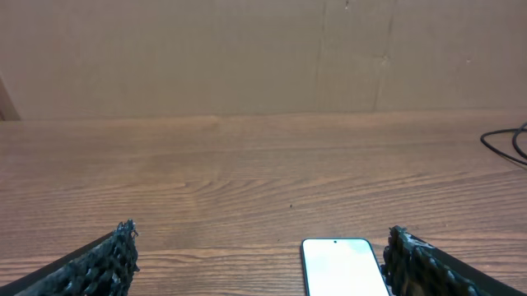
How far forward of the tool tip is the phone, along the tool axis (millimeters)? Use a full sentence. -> To be level with the phone, the gripper must still advance 122mm.
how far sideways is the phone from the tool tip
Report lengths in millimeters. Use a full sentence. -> Laterally, the phone lies away from the gripper tips by 80mm right.
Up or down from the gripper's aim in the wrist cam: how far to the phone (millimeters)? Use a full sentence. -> The up/down offset of the phone from the tool axis, in the tool frame, is 158mm down.
